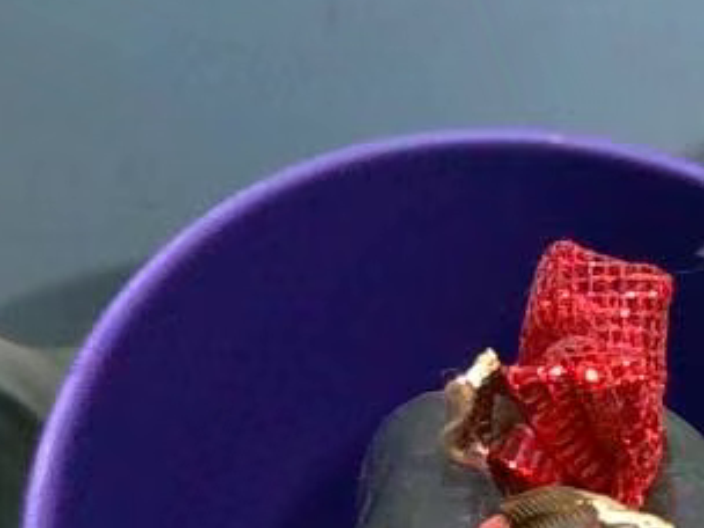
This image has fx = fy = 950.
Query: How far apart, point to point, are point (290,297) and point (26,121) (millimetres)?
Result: 108 mm
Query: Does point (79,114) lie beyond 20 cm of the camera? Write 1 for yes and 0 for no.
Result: 1
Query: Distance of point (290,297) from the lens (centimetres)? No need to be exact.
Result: 30 cm
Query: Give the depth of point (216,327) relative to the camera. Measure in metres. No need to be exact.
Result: 0.28 m
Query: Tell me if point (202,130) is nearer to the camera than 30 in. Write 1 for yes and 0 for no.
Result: 1
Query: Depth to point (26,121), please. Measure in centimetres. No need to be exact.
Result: 33 cm
